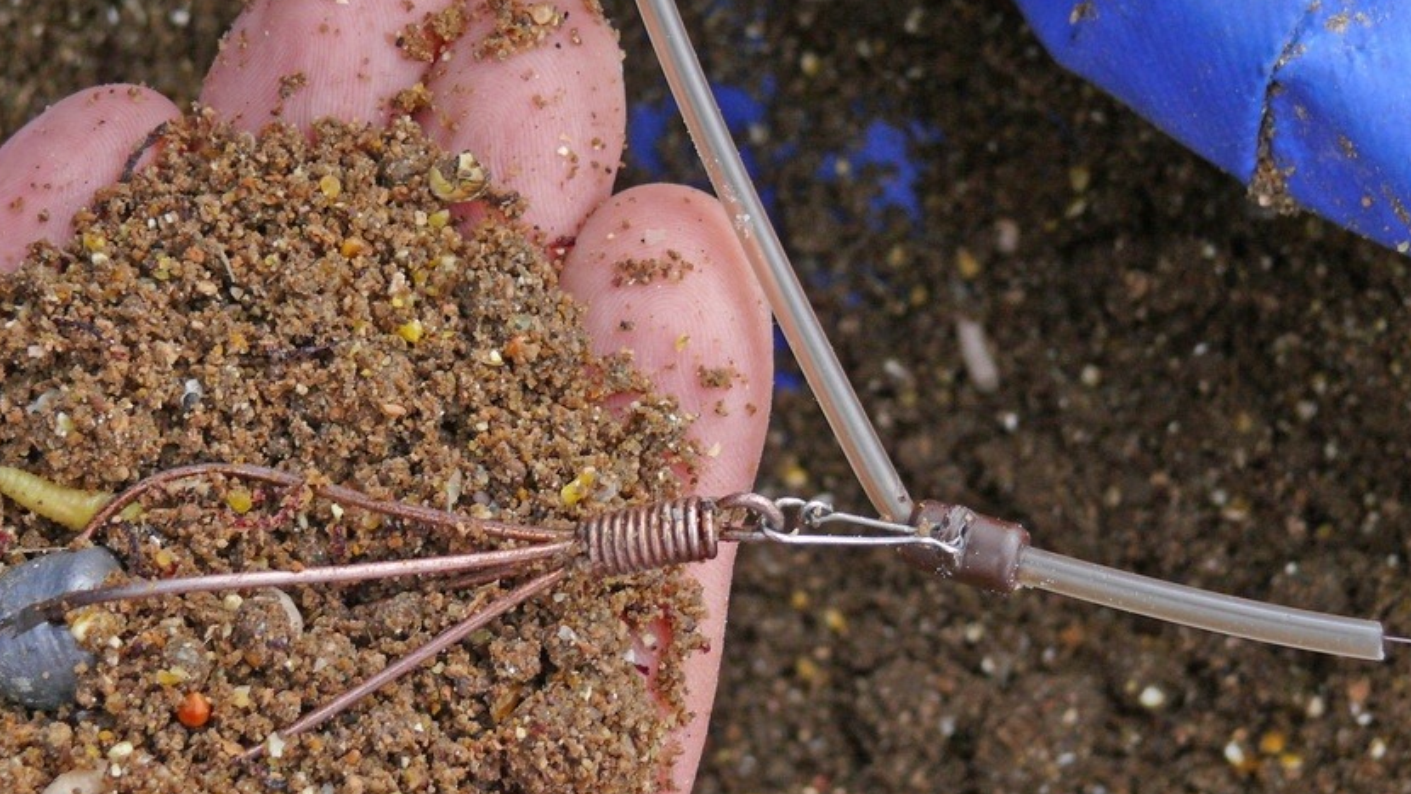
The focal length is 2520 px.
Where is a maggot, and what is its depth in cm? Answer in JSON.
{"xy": [50, 495], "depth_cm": 23.5}
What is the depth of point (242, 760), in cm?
22.8
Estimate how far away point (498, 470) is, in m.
0.238
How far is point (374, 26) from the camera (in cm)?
25.7
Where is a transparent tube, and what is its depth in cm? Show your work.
Pixel: (1204, 607)
Opposite edges: (1019, 565), (1381, 646)
Apparent span = √((1381 − 1019)² + (646 − 565)²) = 371 px
Actual span ≈ 3.5 cm
Distance = focal length × actual span / apparent span = 2520 × 3.5 / 371 = 23.8 cm
